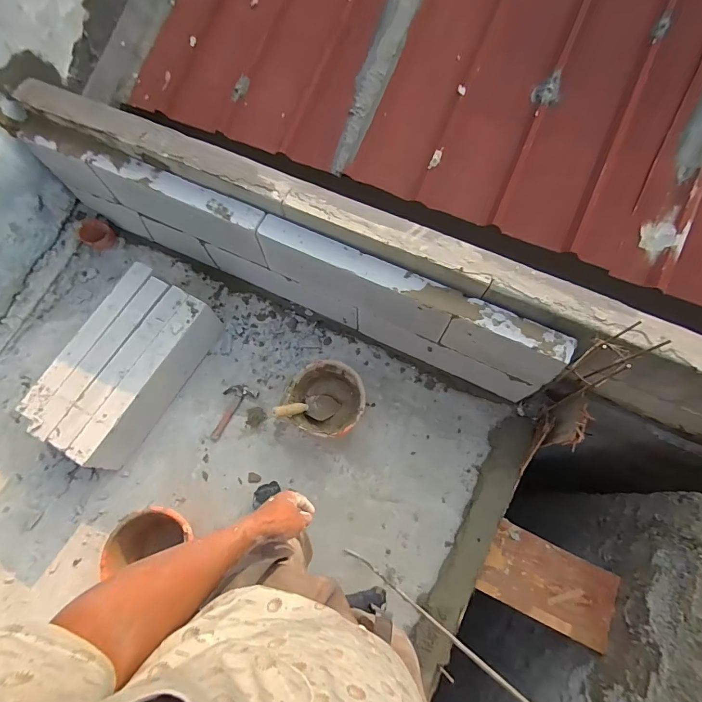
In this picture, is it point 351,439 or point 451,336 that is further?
point 351,439

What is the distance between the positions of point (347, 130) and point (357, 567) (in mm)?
1400

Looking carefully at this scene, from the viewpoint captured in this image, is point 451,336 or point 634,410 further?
point 634,410

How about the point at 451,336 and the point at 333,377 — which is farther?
the point at 333,377

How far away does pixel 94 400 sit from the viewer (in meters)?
1.174

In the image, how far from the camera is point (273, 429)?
1343 millimetres

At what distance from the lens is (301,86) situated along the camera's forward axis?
1.311 meters

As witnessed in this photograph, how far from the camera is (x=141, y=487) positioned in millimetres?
1276

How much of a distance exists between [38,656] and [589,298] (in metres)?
1.113

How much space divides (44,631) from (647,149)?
1.638 metres

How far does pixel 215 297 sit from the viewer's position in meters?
1.507

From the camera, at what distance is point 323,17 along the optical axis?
1.342 metres

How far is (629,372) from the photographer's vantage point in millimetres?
1111

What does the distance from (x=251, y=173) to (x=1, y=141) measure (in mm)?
826

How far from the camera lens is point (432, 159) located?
4.130 feet

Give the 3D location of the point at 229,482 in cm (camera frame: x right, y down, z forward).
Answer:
(-40.1, 43.4, 128.3)

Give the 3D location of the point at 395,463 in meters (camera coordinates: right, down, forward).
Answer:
(0.149, 0.380, 1.313)

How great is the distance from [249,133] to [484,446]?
1332mm

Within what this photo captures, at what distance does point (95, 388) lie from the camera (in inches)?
46.72

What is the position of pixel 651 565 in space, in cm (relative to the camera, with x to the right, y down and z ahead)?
(81.2, 58.0, 104.9)

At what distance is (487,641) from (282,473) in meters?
1.112
